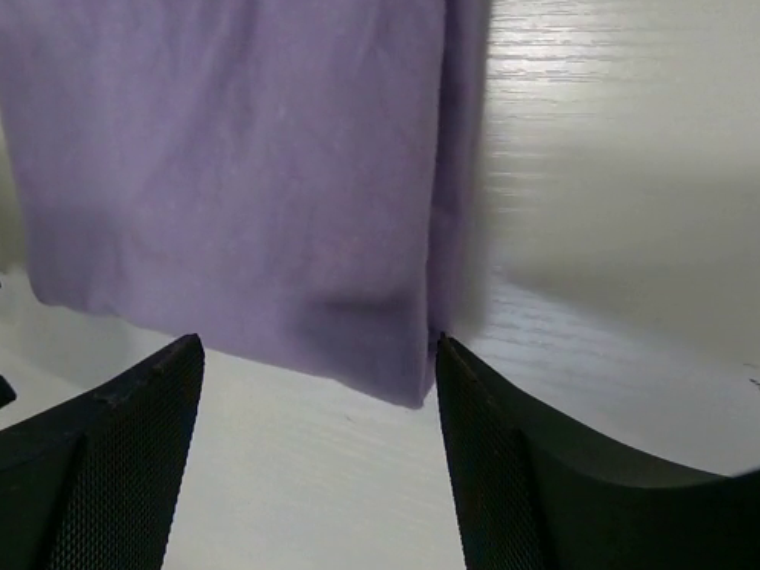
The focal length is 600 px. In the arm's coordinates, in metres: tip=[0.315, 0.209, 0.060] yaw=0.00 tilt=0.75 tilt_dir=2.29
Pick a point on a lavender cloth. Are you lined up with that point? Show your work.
Lavender cloth: pixel (240, 90)
Spot straight below the gripper: (367, 317)
Gap right in the image: about -0.048 m
Gap up in the image: about 0.060 m
Image right, in the arm's axes = (cos(yaw), sin(yaw)) = (cos(0.00), sin(0.00)) = (1.000, 0.000)
Image up, in the arm's axes = (-sin(yaw), cos(yaw)) = (0.000, 1.000)
Move = gap right * image right + gap up * image up = -0.048 * (1.000, 0.000) + 0.060 * (0.000, 1.000) = (-0.048, 0.060) m
New position = tip + move = (0.315, 0.209) + (-0.048, 0.060) = (0.267, 0.269) m
Length of the move = sqrt((-0.048)^2 + 0.060^2) = 0.077 m
Lined up (within 0.02 m)? 0.077 >= 0.02, so no
